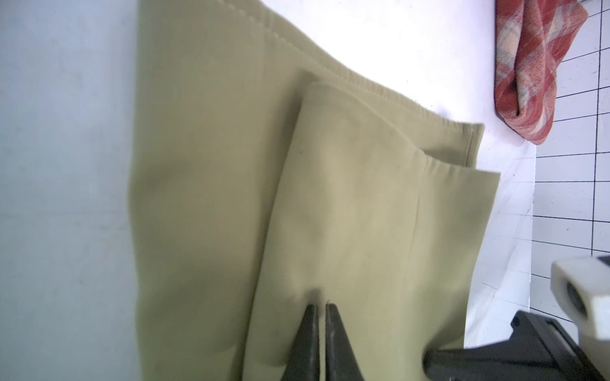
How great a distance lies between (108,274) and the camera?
0.066 meters

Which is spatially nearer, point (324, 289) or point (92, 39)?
point (92, 39)

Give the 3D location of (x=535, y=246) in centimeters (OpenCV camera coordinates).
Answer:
(59.8, 13.6, 53.1)

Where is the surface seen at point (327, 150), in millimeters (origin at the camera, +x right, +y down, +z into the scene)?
(10, -16, 92)

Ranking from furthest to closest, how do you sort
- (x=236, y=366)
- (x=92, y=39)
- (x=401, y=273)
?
1. (x=401, y=273)
2. (x=236, y=366)
3. (x=92, y=39)

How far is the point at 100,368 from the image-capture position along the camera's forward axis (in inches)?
2.57

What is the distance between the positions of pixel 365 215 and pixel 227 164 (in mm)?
69

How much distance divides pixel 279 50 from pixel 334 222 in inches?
2.79

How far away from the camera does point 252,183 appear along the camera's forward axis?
84 millimetres

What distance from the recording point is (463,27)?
21.7cm

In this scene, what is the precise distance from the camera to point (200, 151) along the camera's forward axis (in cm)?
7.2

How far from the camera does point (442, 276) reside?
163mm

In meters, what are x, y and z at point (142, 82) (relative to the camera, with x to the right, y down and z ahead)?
(-0.048, -0.030, 0.066)

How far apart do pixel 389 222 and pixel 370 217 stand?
0.017 meters

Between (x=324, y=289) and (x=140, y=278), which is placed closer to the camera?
(x=140, y=278)

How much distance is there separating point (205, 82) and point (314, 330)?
8.8 cm

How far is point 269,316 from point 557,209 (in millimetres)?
760

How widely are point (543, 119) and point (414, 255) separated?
367 mm

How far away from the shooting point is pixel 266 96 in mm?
83

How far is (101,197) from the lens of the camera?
6.4 cm

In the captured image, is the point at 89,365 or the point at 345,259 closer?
the point at 89,365

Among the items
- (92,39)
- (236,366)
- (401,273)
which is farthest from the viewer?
(401,273)

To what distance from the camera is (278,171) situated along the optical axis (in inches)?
3.50
